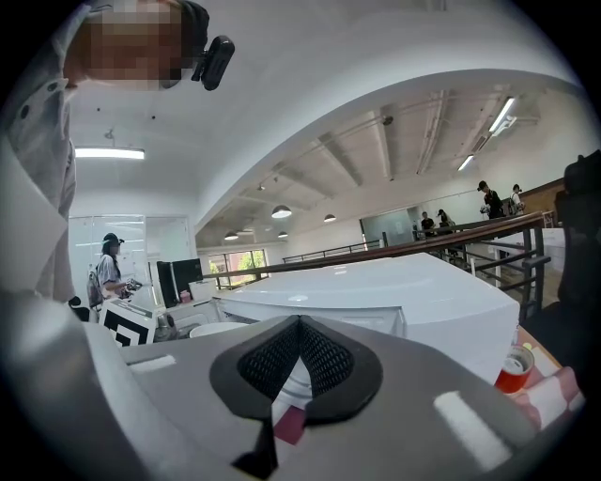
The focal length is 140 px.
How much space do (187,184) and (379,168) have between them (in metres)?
6.048

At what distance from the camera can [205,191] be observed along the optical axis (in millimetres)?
2468

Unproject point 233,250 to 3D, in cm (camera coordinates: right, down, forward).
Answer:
(-250.3, 29.5, 494.5)

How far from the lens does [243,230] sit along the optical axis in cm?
518.5

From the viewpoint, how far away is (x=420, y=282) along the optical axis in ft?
0.439

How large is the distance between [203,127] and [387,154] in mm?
4685

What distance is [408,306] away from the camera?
9.5cm

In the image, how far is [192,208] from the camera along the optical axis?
2.794 metres

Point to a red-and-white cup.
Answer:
[516,369]

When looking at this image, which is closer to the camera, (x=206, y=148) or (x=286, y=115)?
(x=286, y=115)

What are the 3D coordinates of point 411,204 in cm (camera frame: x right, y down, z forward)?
(397.1, -136.9, 426.6)

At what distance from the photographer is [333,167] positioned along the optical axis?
4.252 m

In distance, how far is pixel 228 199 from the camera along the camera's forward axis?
2.148 m

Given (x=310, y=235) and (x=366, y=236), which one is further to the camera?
(x=310, y=235)

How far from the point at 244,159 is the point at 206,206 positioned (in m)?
1.447

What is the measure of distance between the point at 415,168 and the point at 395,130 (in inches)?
103.66

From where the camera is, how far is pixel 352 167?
440.1 cm

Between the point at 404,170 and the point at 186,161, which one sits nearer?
the point at 186,161
